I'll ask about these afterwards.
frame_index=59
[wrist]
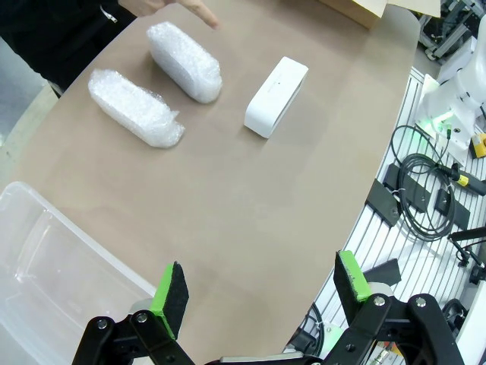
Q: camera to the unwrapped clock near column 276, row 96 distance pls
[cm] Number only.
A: 40.3
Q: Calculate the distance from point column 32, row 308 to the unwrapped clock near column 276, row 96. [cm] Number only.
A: 55.4
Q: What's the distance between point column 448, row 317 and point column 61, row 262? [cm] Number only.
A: 91.9
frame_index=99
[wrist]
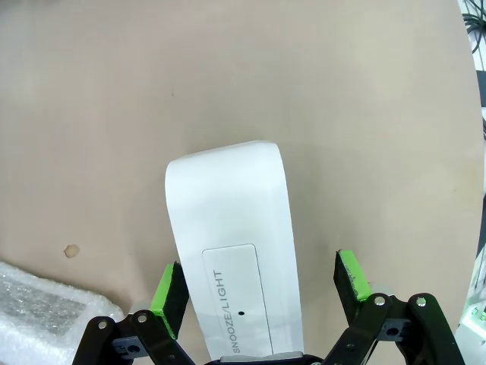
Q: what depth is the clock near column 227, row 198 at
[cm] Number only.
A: 10.5
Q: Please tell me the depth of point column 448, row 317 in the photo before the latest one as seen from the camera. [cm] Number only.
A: 54.1
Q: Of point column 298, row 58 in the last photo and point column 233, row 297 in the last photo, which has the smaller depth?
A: point column 233, row 297 in the last photo
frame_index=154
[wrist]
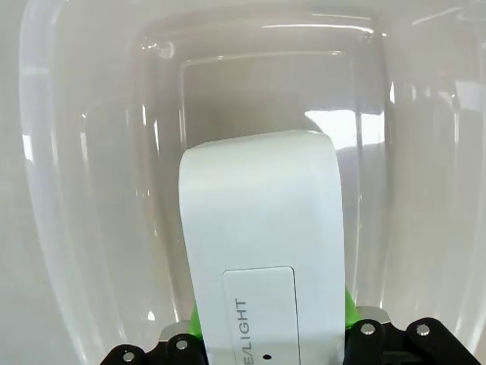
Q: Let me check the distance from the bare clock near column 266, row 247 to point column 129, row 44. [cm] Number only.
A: 18.3
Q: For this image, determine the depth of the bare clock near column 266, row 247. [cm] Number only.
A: 9.9
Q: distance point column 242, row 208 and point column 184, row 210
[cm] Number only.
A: 1.6
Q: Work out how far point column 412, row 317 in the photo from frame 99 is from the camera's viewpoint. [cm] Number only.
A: 8.0
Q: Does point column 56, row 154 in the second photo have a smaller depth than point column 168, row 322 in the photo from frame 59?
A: no
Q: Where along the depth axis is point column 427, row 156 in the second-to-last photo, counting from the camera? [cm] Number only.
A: 17.7
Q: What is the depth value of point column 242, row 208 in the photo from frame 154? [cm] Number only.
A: 9.7
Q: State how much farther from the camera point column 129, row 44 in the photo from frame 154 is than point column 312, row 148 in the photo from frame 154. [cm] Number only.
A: 12.3
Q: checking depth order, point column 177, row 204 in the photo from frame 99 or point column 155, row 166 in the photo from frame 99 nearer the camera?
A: point column 177, row 204 in the photo from frame 99
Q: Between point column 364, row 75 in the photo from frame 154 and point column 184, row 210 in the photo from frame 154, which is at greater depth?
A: point column 364, row 75 in the photo from frame 154
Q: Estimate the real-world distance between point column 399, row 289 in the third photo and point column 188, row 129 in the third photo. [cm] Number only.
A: 20.0
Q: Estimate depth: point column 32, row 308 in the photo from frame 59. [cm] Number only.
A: 34.8
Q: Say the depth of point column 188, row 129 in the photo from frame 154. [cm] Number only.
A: 23.3
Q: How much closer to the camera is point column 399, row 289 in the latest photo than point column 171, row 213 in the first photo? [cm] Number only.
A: 16.7
